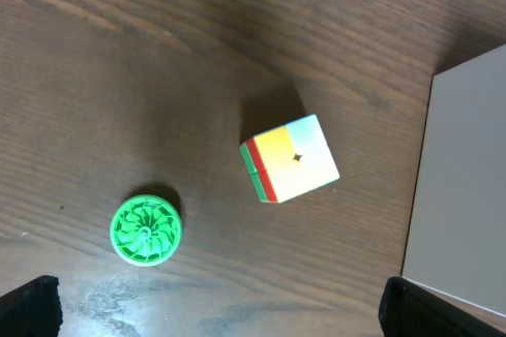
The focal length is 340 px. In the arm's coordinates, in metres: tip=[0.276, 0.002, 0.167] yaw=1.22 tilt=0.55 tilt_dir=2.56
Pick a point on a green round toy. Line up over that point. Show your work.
Green round toy: at (145, 226)
Spot straight below the gripper: (182, 235)
Offset right in the image ~ -0.027 m
Offset up in the image ~ 0.008 m
Image right, in the arm's axes = (cos(yaw), sin(yaw)) = (cos(1.22), sin(1.22)) = (0.344, 0.939)
Image up, in the arm's axes = (-sin(yaw), cos(yaw)) = (-0.939, 0.344)
Move = offset right * image right + offset up * image up = -0.027 * (0.344, 0.939) + 0.008 * (-0.939, 0.344) = (-0.017, -0.023) m
Goal = tip + move = (0.276, 0.002) + (-0.017, -0.023) = (0.259, -0.021) m
Length of the move = sqrt((-0.017)**2 + (-0.023)**2) = 0.029 m
Lined up before moving (within 0.02 m)? 0.029 >= 0.02, so no
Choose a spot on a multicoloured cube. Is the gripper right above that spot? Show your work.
Multicoloured cube: at (288, 158)
Spot straight below the gripper: (182, 235)
Offset right in the image ~ 0.070 m
Offset up in the image ~ 0.056 m
Image right, in the arm's axes = (cos(yaw), sin(yaw)) = (cos(1.22), sin(1.22)) = (0.344, 0.939)
Image up, in the arm's axes = (-sin(yaw), cos(yaw)) = (-0.939, 0.344)
Move = offset right * image right + offset up * image up = 0.070 * (0.344, 0.939) + 0.056 * (-0.939, 0.344) = (-0.029, 0.085) m
Goal = tip + move = (0.276, 0.002) + (-0.029, 0.085) = (0.247, 0.087) m
Length of the move = sqrt((-0.029)**2 + 0.085**2) = 0.090 m
Lined up (within 0.02 m)? 0.090 >= 0.02, so no
